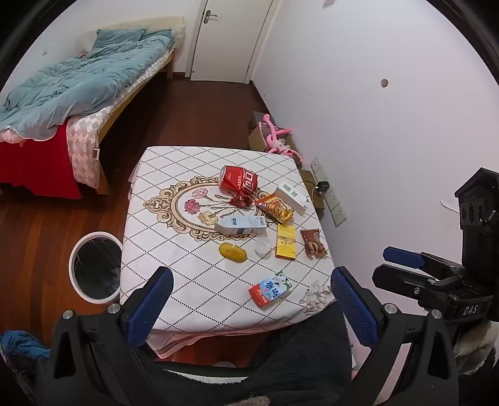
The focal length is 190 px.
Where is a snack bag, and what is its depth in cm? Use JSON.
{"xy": [274, 208], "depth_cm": 53.5}
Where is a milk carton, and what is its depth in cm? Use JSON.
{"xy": [270, 288], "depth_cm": 39.7}
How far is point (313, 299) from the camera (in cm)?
44.0
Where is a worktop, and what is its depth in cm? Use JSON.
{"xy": [174, 250], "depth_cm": 41.7}
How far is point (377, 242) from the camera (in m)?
0.681
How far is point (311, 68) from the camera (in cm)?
105.6
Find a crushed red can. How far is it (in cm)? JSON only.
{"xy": [238, 181], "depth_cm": 53.6}
